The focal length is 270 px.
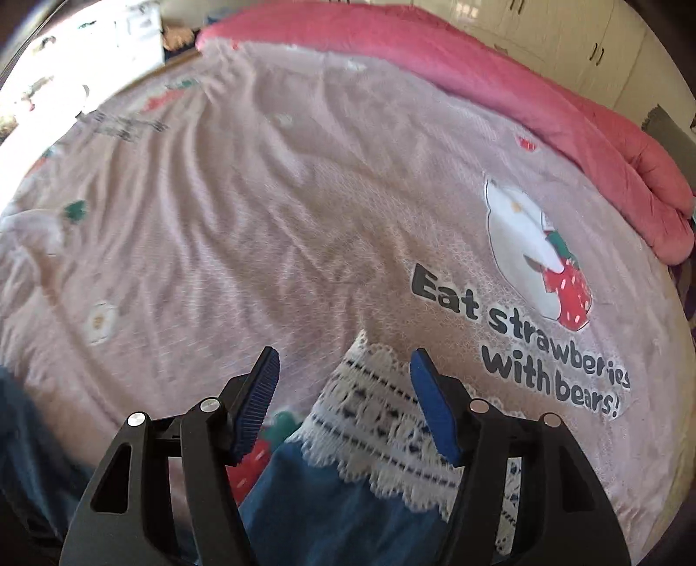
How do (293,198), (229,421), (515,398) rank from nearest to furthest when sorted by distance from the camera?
(229,421) → (515,398) → (293,198)

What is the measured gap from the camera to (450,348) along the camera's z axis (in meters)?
0.149

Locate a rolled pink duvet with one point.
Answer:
[477, 65]

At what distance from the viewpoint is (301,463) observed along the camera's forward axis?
0.105 metres

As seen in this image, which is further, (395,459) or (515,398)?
(515,398)

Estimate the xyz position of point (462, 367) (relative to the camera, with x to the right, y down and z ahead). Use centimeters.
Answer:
(7.0, 4.9, 14.4)

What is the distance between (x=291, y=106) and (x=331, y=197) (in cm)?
16.0

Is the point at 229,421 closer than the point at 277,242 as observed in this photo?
Yes

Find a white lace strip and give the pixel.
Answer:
[378,417]

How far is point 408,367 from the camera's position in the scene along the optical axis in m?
0.140

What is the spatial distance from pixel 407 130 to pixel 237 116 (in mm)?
189

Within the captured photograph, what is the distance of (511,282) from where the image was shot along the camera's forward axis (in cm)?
17.6

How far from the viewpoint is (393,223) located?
186 millimetres

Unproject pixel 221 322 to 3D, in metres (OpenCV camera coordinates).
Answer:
(-0.071, 0.021, 0.141)

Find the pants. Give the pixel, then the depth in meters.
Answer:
(330, 500), 0.097 meters

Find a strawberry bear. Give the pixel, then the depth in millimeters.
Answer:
[534,257], 190 millimeters

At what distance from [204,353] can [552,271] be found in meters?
0.274

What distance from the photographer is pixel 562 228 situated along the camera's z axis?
210mm

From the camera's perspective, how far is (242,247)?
0.163 meters

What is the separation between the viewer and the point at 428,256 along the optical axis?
17.7 centimetres

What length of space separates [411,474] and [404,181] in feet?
0.689
